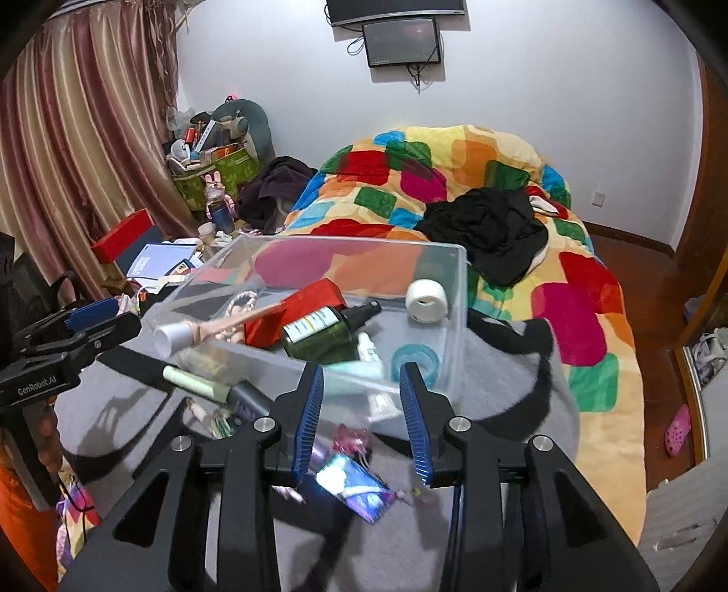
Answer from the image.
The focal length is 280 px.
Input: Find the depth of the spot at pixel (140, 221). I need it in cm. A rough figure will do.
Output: It's about 88 centimeters away.
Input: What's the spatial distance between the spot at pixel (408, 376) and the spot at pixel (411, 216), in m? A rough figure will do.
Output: My estimate is 0.65 meters.
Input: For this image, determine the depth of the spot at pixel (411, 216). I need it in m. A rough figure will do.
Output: Around 0.70 meters.
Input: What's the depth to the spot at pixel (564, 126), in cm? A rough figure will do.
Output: Estimated at 104 centimeters.
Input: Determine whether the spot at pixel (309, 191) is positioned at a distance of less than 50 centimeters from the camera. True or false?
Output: false
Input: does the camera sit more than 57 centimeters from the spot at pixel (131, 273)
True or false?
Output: true
